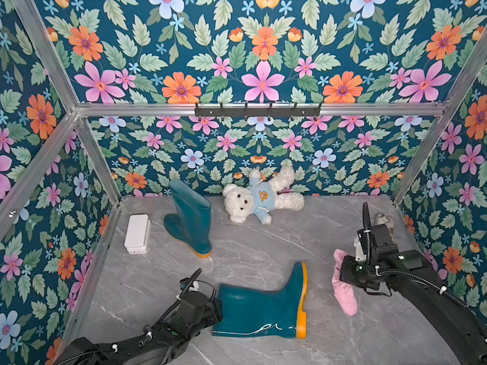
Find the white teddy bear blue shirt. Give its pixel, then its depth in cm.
(262, 195), 112.3 cm
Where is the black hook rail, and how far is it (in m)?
(221, 111), 0.936 m
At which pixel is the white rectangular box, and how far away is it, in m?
(137, 234), 1.049 m
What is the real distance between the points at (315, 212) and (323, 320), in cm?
44.5
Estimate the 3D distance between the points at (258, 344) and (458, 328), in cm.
52.5
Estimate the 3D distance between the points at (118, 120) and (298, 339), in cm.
90.6
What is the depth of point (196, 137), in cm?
104.9
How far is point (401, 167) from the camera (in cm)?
114.9
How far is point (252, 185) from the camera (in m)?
1.133
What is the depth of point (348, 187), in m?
1.230
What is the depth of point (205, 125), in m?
1.014
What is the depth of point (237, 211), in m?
1.105
